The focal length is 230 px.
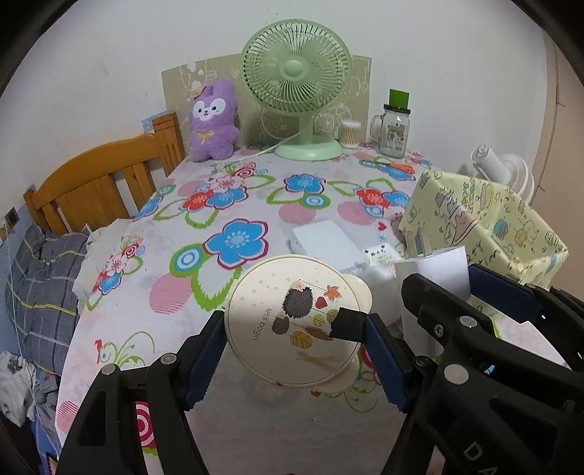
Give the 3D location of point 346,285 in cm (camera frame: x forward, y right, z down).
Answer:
(12.5, 2.9, 1.7)

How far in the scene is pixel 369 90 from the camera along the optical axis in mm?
504

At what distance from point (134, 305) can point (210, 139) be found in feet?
1.424

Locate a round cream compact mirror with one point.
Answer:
[292,322]

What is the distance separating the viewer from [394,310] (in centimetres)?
16.7

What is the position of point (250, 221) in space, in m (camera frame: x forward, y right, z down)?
(0.307, -0.062, -0.047)

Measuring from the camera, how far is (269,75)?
31.9cm

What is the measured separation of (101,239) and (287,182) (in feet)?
1.558

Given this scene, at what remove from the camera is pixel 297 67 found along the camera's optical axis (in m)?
0.298

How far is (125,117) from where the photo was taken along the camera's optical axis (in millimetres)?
448

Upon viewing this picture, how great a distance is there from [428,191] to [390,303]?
0.127 meters

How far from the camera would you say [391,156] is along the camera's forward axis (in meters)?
0.512

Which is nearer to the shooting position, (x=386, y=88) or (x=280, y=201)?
(x=280, y=201)

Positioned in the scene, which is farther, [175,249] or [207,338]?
[175,249]

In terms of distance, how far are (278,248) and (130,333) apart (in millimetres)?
197

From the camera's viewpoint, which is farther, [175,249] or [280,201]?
[280,201]

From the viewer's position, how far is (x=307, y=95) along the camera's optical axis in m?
0.349

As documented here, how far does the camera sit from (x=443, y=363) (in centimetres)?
4.8
